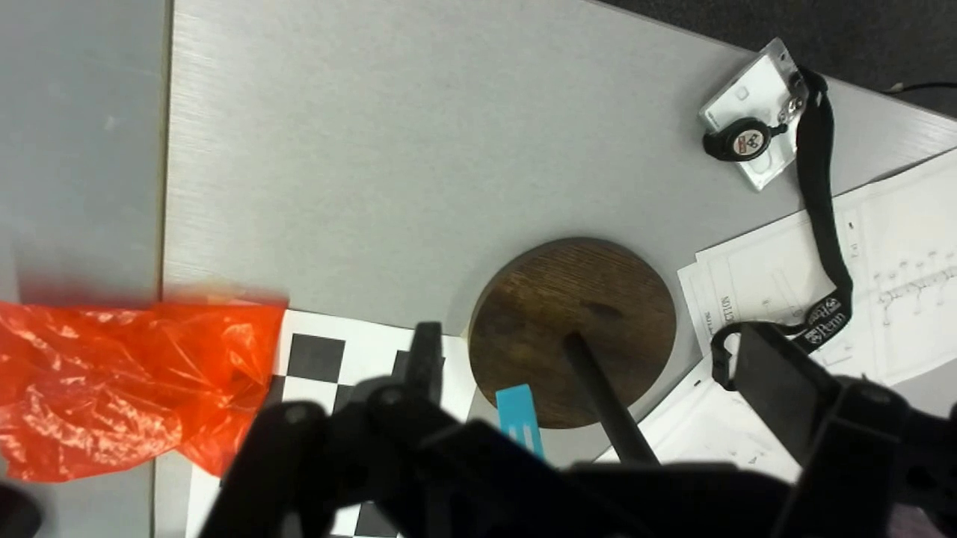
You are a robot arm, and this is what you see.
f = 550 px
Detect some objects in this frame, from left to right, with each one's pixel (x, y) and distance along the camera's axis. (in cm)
1. orange plastic bag: [84, 391], 39.3 cm
2. white paper sheet: [370, 350], 43.3 cm
3. round wooden stand: [599, 290], 41.5 cm
4. white paper sheet: [698, 421], 49.2 cm
5. black badge reel: [751, 122], 36.4 cm
6. black lanyard: [828, 316], 45.0 cm
7. white paper sheet: [898, 237], 44.0 cm

